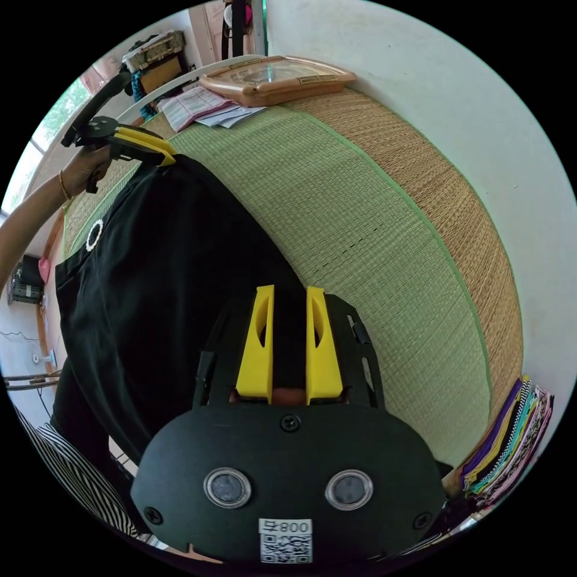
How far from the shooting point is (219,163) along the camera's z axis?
244 millimetres

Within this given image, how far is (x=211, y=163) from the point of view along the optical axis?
0.247 m
